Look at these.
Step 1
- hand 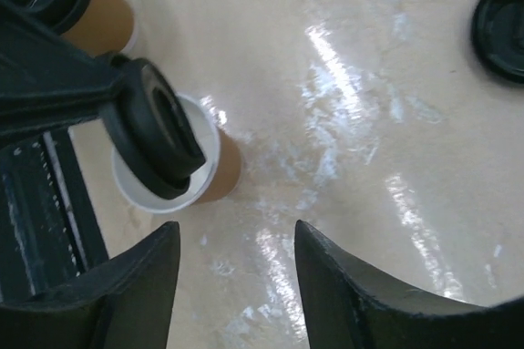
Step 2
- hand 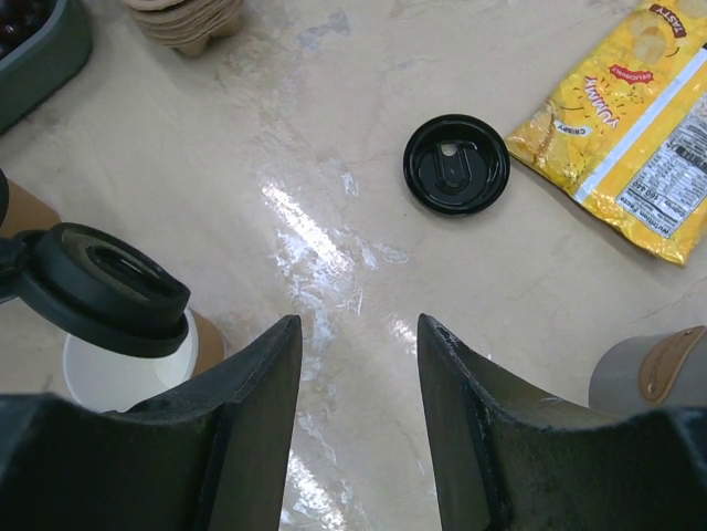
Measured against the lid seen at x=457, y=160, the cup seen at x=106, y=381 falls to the left in the image.
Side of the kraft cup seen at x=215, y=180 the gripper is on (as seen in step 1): right
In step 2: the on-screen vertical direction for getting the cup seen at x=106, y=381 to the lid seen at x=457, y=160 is up
